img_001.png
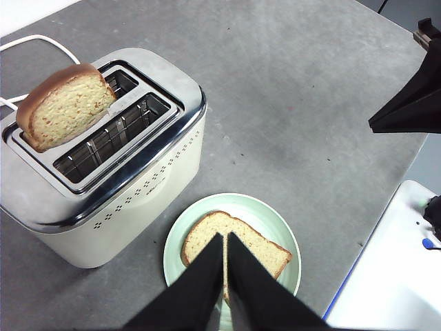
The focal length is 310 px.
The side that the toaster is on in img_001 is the left.
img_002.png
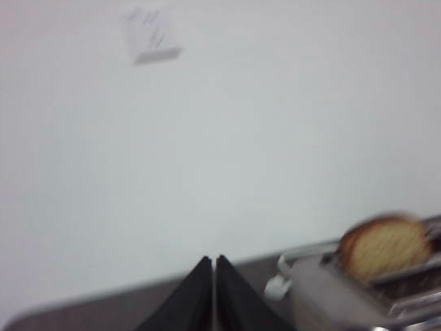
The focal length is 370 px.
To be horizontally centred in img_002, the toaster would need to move left.
